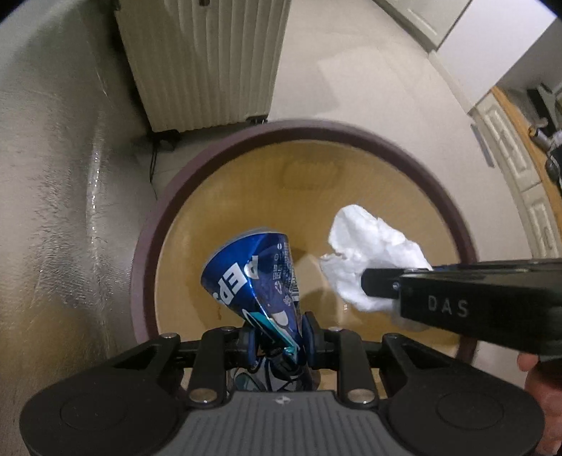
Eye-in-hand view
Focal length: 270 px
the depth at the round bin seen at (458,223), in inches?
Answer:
7.1 in
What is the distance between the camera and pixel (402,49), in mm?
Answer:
1170 mm
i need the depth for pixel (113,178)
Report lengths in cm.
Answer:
37.0 cm
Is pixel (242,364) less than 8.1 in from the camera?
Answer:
Yes
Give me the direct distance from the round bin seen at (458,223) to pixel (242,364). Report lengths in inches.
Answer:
7.4 in
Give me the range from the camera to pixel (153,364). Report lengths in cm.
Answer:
6.9 cm
